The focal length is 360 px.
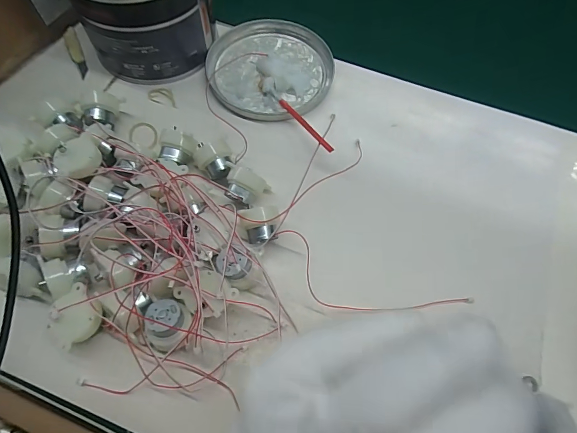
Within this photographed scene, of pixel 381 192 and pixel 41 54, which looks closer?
pixel 381 192

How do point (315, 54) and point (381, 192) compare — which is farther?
point (315, 54)

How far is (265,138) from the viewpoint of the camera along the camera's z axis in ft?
1.12

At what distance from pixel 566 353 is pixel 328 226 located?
0.20 meters

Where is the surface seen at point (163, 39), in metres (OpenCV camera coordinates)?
(-0.118, -0.167, 0.338)

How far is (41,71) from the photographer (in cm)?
37.0

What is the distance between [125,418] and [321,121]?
0.31 m

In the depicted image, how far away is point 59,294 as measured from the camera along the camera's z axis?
0.25 meters

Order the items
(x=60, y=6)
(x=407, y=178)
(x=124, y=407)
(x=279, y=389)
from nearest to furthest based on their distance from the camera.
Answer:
(x=279, y=389) → (x=124, y=407) → (x=407, y=178) → (x=60, y=6)

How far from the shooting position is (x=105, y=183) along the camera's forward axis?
285mm

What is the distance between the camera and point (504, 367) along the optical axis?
0.393ft

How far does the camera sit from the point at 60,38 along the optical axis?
1.269ft

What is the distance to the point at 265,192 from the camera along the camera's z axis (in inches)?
12.27

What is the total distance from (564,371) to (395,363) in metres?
0.23

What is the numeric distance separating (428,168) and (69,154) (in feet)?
1.02

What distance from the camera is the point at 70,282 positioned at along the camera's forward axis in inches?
9.86

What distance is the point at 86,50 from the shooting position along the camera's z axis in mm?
383

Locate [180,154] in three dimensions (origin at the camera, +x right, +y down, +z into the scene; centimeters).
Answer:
(-9.5, -5.4, 31.4)

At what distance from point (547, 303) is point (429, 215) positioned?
113 millimetres

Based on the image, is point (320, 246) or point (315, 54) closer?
point (320, 246)

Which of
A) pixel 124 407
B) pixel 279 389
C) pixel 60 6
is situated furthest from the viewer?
pixel 60 6

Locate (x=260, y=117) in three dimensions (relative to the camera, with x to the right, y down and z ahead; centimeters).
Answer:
(-2.7, -9.6, 35.0)

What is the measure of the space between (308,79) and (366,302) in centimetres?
23.4
